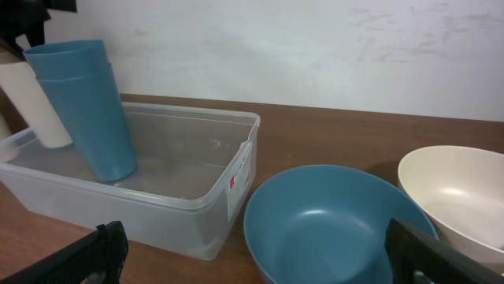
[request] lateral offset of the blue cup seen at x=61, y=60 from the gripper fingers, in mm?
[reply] 221mm to the left.
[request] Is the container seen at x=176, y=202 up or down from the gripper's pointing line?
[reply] Move the gripper down.
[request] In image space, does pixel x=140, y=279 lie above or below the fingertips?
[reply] In the picture, pixel x=140, y=279 is below the fingertips.
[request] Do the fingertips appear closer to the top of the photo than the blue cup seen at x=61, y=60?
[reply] No.
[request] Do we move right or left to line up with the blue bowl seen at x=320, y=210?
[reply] Confirmed: right.
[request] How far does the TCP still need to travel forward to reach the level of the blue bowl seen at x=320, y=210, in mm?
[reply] 178mm from the fingertips.
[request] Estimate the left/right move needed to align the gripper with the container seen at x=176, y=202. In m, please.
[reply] Maybe 0.066m to the left.
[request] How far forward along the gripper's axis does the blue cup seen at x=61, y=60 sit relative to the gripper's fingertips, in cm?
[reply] 23.4cm or so.
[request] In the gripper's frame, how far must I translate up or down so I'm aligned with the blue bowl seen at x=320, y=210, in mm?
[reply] Move the gripper 135mm down.
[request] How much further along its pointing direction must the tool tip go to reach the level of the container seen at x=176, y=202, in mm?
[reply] It's 110mm.
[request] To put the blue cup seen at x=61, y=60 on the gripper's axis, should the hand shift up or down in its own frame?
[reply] Move up.
